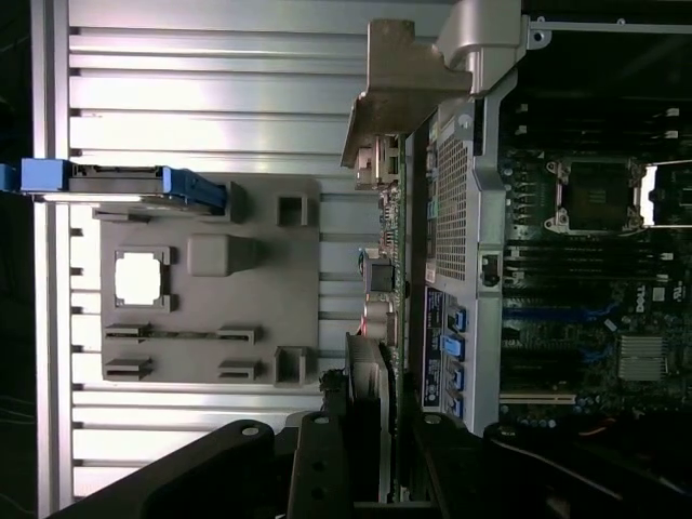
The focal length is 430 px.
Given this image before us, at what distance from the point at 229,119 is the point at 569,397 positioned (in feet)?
1.416

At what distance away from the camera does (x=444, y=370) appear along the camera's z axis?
0.417 m

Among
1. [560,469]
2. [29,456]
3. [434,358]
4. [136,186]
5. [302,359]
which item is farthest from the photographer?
[29,456]

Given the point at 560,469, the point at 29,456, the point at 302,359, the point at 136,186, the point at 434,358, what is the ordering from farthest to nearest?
the point at 29,456
the point at 434,358
the point at 302,359
the point at 136,186
the point at 560,469

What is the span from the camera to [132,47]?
16.69 inches

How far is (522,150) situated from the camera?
16.08 inches

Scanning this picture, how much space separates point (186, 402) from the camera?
439 millimetres

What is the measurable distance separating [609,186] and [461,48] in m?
0.242

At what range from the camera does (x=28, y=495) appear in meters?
1.337

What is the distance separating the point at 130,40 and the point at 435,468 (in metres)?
0.489

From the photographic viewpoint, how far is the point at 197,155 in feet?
1.405

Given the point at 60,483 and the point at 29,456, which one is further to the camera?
the point at 29,456

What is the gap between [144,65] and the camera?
42.4 centimetres

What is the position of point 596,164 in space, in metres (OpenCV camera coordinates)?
(0.244, -0.097, 0.410)

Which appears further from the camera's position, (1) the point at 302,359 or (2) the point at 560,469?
(1) the point at 302,359

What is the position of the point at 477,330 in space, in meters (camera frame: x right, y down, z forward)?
(0.083, 0.041, 0.267)

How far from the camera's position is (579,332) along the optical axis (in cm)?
41.9

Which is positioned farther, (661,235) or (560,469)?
(661,235)

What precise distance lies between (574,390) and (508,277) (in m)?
0.133

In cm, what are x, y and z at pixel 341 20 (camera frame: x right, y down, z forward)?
(-0.4, -24.3, 41.9)

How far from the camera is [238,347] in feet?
1.404

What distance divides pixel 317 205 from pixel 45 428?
14.42 inches

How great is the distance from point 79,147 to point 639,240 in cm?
56.8
